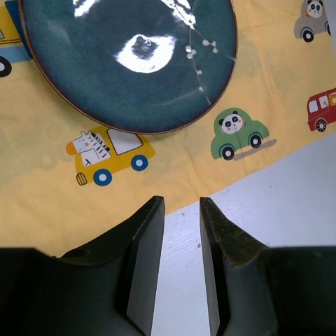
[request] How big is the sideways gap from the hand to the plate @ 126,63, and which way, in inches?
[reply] Close to 2.3 inches left.
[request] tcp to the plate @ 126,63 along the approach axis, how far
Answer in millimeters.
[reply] Something like 184 millimeters.
